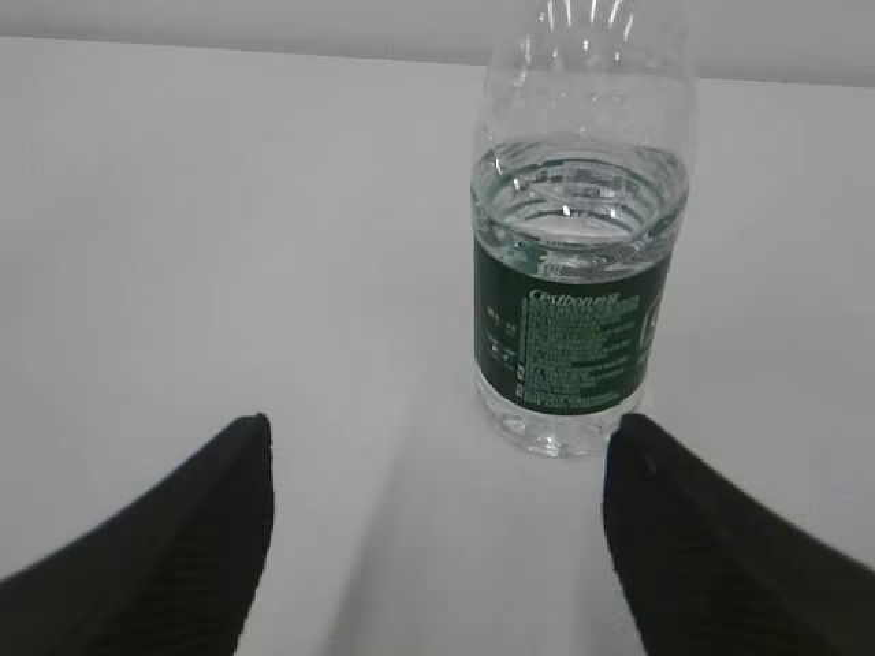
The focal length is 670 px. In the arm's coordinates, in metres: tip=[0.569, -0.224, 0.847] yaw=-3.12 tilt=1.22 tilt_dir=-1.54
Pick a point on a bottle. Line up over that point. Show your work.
Bottle: pixel (561, 361)
Going straight down, the gripper lands at: (442, 634)
Error right in the picture ~ 0.036 m
Error up in the picture ~ 0.057 m
Picture right, in the arm's axes = (cos(yaw), sin(yaw)) = (cos(-3.12), sin(-3.12)) = (-1.000, -0.022)
Picture up, in the arm's axes = (-sin(yaw), cos(yaw)) = (0.022, -1.000)
Move = error right * picture right + error up * picture up = 0.036 * (-1.000, -0.022) + 0.057 * (0.022, -1.000) = (-0.035, -0.058) m
Target = tip + move = (0.569, -0.224) + (-0.035, -0.058) = (0.534, -0.282) m
Distance to move = sqrt((-0.035)**2 + (-0.058)**2) = 0.068 m
Already lined up (within 0.02 m)? 0.068 >= 0.02, so no
